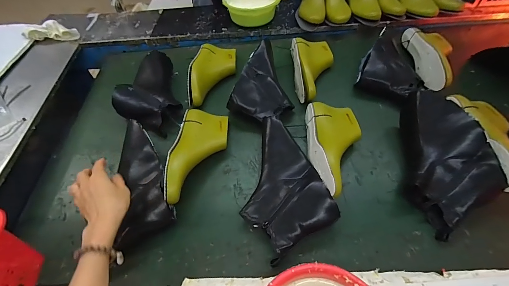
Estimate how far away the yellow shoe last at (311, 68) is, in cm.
72.1
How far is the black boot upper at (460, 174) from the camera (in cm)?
51.9
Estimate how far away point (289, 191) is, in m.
0.507
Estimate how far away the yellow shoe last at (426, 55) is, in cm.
72.8
